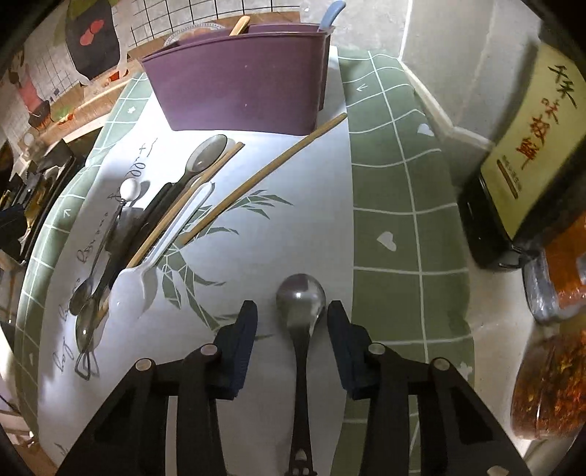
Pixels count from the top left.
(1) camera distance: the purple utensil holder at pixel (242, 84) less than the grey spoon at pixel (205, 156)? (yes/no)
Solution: yes
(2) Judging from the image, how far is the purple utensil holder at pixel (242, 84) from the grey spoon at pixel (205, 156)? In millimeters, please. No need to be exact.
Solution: 75
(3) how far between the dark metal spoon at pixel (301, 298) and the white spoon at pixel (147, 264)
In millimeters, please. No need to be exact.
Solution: 115
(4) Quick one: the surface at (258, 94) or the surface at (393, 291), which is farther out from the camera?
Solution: surface at (258, 94)
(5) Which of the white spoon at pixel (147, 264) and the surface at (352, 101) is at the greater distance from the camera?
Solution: surface at (352, 101)
